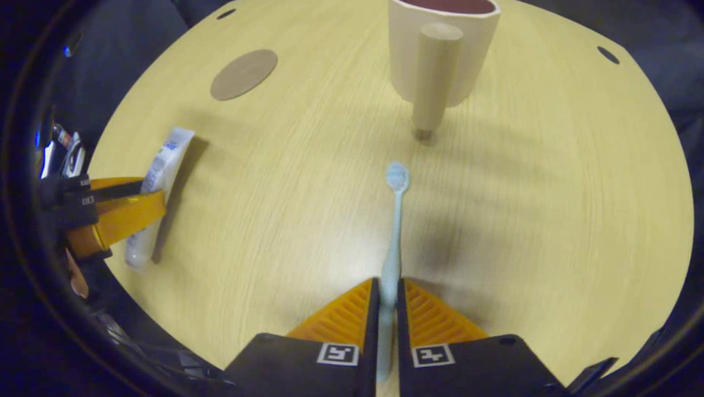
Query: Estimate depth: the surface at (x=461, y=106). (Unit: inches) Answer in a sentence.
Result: Seen from the camera, the surface at (x=461, y=106) lies at a depth of 6.7 in.
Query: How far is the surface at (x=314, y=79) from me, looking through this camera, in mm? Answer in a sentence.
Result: Seen from the camera, the surface at (x=314, y=79) lies at a depth of 205 mm.
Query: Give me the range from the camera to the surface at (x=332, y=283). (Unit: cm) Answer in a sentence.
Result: The surface at (x=332, y=283) appears at a camera distance of 14.8 cm.
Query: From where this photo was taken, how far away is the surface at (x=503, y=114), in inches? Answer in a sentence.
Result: From where the picture was taken, the surface at (x=503, y=114) is about 6.3 in away.
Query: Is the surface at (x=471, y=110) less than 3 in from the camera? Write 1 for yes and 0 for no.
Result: 0
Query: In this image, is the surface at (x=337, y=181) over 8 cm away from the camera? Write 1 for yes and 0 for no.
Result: 1
